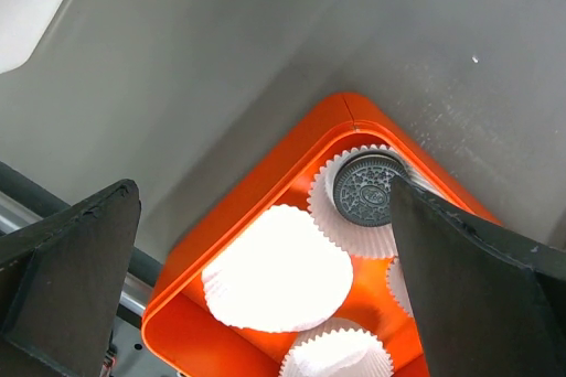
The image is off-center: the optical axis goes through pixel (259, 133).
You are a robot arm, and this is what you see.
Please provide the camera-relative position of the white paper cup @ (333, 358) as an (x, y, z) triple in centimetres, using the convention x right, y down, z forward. 5.2, 16.0, 30.2
